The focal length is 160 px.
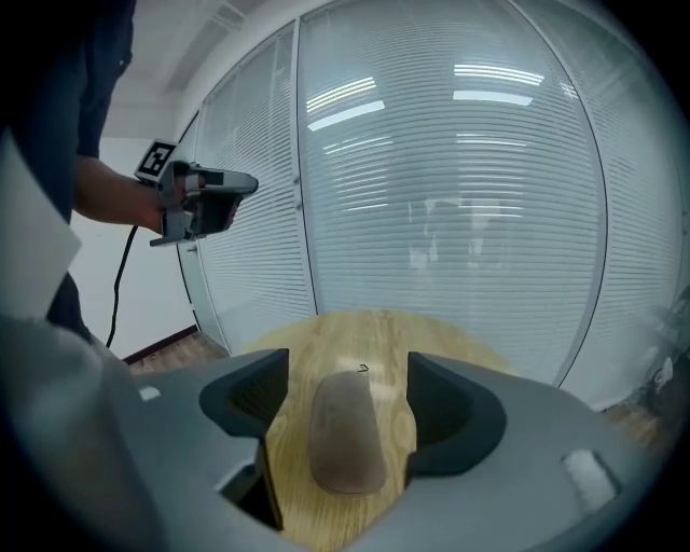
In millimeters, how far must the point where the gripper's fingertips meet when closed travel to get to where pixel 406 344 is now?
294

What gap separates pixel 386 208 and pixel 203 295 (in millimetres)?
1789

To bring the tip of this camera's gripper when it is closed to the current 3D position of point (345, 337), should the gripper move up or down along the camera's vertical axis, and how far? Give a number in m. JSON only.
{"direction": "down", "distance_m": 0.110}

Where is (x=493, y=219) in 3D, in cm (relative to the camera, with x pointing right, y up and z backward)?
(40.7, 15.1, -35.0)

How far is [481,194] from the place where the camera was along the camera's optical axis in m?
0.348

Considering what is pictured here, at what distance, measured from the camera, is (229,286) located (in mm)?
970

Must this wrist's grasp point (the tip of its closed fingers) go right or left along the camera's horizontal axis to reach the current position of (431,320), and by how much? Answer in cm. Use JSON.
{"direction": "right", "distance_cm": 24.5}

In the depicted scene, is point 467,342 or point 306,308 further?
point 306,308

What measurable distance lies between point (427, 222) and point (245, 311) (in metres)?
1.109

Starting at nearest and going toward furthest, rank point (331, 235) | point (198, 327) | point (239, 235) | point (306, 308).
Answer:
point (331, 235)
point (306, 308)
point (239, 235)
point (198, 327)

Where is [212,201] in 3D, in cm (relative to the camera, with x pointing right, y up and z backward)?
(-21.1, 11.4, -20.1)

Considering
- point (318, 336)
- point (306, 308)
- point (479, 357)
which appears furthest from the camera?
point (306, 308)

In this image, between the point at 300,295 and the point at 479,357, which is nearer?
the point at 479,357

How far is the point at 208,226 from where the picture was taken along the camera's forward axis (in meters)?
0.217

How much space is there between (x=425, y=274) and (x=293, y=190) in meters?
0.579

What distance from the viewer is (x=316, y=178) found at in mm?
544

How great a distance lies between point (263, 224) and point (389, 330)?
699 mm

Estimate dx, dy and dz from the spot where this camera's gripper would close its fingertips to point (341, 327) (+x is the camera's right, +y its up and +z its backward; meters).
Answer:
(-0.009, -0.099, -0.340)

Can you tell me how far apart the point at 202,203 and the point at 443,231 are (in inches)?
21.75

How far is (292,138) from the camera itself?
52.9cm

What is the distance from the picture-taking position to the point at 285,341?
0.398 meters

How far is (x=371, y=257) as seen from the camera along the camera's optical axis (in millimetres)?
535

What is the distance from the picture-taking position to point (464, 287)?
43.1cm

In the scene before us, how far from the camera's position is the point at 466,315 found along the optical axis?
0.445 metres

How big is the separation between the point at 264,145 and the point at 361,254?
0.701 metres

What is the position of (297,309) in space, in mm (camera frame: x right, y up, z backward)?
(-233, -169, -731)

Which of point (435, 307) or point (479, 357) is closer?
point (479, 357)
